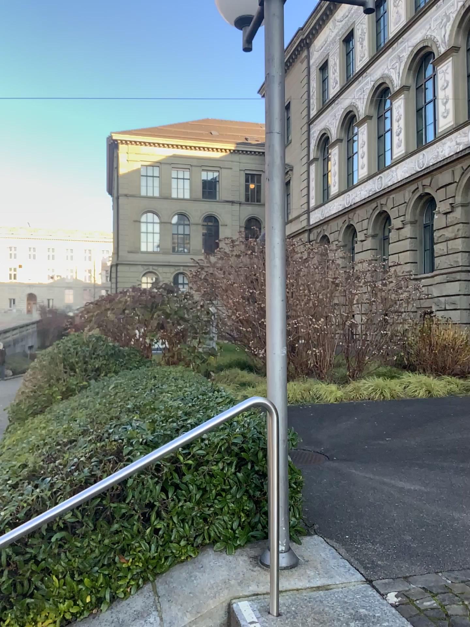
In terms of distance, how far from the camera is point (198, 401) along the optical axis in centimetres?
404

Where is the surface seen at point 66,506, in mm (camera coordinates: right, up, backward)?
(-732, -873, -2289)

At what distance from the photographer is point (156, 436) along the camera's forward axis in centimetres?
356

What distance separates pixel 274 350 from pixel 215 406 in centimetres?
128

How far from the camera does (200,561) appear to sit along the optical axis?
293 centimetres

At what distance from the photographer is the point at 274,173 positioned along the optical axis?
2797 millimetres

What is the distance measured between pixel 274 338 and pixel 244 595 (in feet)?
4.18

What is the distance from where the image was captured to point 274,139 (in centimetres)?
276

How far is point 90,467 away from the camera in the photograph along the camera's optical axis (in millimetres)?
3271

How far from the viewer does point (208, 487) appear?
3.17 metres

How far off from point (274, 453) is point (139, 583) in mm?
1280

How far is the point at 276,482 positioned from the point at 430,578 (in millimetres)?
1018

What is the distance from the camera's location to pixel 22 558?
2.93 meters

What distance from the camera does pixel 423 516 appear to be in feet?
11.5

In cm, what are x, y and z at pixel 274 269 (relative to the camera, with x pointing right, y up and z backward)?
(22, 20, -287)

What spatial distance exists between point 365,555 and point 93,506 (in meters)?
1.55

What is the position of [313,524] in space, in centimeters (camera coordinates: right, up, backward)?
(52, -142, -343)
